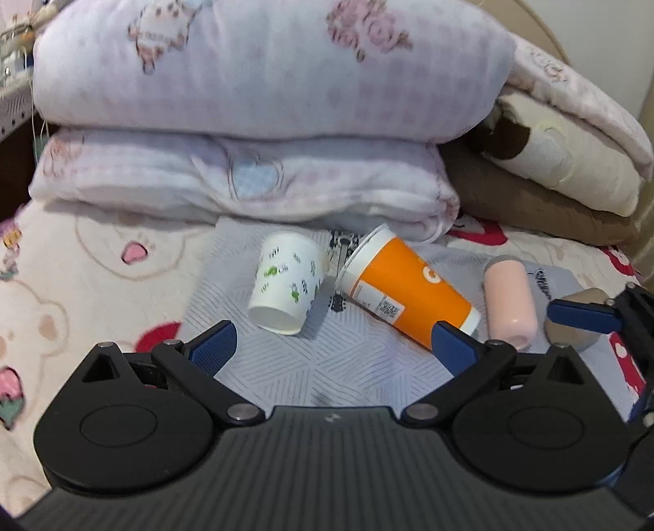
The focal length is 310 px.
The estimate for the length of the leaf-print cup at (291, 270) is 10cm.
For the leaf-print cup at (291, 270), the width is 6cm.
From the lens, the grey cloth is about 28cm away.
Measured from the camera, the orange paper cup at (382, 275) is 28cm away.
